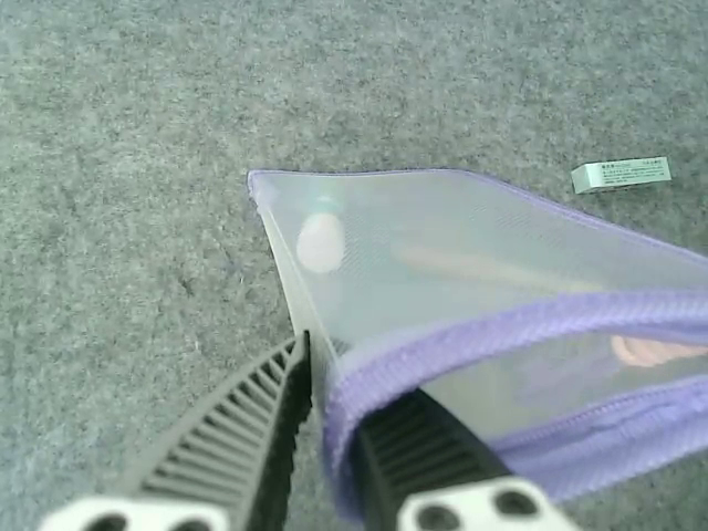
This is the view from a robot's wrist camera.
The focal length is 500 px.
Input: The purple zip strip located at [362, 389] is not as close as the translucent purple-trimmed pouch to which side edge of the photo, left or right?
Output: Right.
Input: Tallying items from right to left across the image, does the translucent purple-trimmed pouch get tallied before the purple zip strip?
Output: Yes.
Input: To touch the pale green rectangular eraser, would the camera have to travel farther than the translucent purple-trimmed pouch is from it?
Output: Yes.
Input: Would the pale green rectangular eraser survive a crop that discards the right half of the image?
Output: No.
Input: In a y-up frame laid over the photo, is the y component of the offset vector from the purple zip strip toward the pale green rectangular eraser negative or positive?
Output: Positive.
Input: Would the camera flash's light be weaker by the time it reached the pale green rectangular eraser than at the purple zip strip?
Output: Yes.
